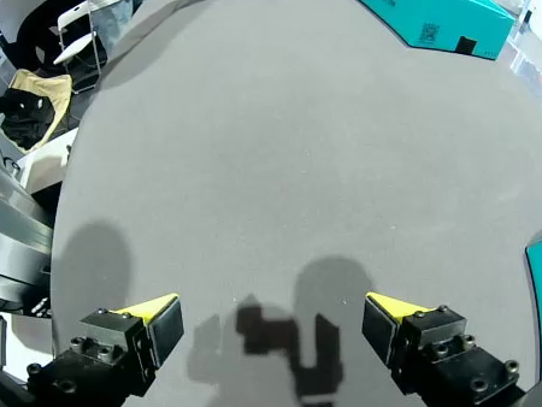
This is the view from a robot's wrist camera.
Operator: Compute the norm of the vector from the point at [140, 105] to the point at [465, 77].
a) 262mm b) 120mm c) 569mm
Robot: c
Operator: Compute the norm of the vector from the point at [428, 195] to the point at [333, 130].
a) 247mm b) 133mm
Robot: b
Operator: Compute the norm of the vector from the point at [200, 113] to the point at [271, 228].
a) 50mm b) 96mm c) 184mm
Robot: c
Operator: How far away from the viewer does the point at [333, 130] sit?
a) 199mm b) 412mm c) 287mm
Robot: c
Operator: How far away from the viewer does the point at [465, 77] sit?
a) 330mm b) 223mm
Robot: a
